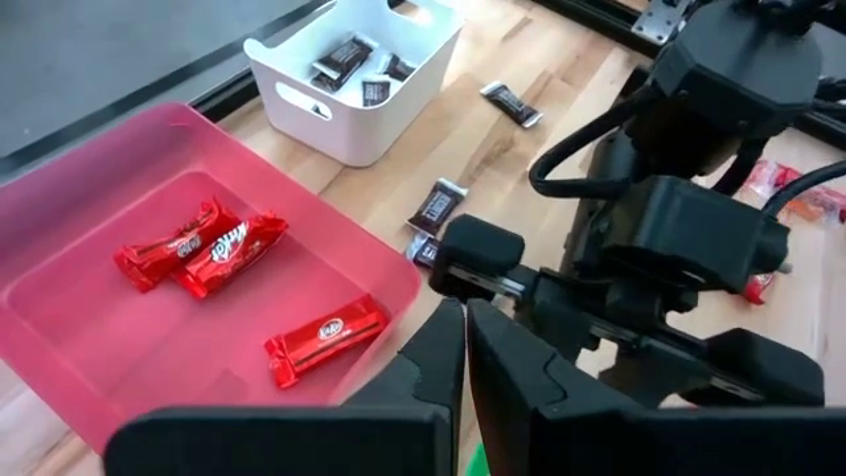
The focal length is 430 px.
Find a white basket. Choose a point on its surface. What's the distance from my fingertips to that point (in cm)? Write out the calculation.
Where the fingertips would meet: pixel (466, 316), depth ≈ 11.0 cm
White basket: pixel (353, 134), depth ≈ 36.9 cm
Ahead = object depth - fingertip depth = 36.9 - 11.0 = 25.9 cm
Right of the fingertips ≈ -7.3 cm
Down from the fingertips ≈ -11.2 cm
Straight-line distance = sqrt(ahead^2 + right^2 + down^2) = sqrt(25.9^2 + (-7.3)^2 + (-11.2)^2) = 29.1 cm
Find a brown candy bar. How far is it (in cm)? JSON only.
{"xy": [447, 193], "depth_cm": 40.9}
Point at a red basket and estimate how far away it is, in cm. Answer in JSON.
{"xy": [122, 352], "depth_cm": 29.1}
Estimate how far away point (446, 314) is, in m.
0.09
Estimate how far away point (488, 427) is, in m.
0.08
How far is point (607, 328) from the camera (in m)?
0.20
